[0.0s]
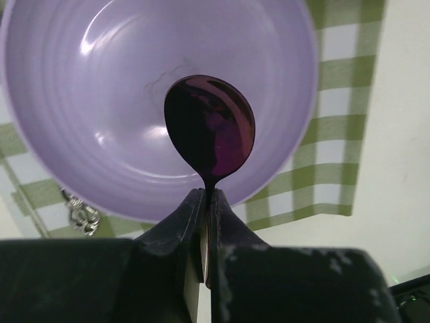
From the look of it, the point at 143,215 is 9 inches from the camera.
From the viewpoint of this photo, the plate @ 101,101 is 7 inches away.
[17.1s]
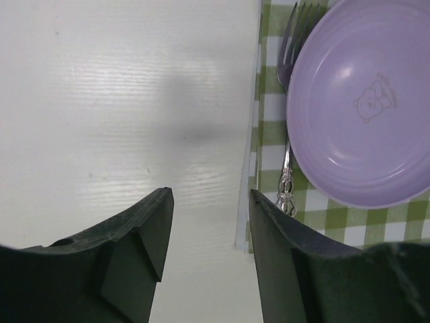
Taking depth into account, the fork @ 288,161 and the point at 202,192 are 4 inches apart.
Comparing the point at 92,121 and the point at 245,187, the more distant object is the point at 245,187.
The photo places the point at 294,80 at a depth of 9 inches.
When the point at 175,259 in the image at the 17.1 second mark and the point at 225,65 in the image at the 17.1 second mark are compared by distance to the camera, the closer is the point at 225,65 in the image at the 17.1 second mark.
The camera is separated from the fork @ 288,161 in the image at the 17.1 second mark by 10 inches.
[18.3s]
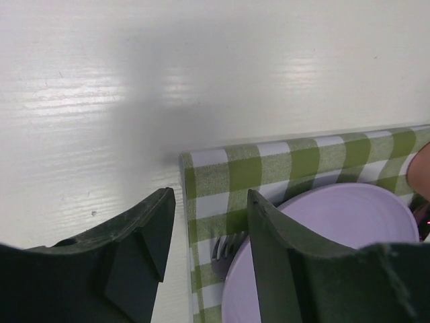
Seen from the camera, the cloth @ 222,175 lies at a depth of 7 inches.
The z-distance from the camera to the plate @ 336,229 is 10 inches.
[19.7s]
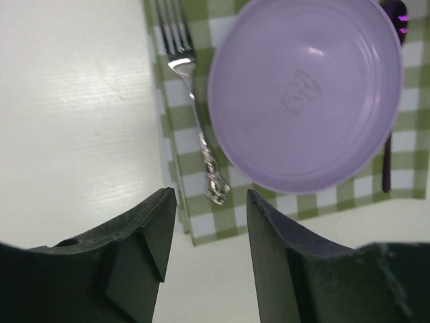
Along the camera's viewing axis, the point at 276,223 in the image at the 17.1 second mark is 4 inches out.
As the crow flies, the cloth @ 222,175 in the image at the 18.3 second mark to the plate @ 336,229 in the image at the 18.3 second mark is 5 inches.
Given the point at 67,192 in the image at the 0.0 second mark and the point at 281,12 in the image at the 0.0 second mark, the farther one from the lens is the point at 67,192 in the image at the 0.0 second mark.
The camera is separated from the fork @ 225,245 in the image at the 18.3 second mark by 9 inches.
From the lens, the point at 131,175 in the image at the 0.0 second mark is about 8 inches away.
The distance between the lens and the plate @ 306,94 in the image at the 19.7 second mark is 11 inches.
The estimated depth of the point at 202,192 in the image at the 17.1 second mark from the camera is 10 inches.
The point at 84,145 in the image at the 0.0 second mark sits 8 inches from the camera.
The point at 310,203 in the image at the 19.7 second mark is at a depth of 12 inches.
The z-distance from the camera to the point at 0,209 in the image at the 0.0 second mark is 8 inches.
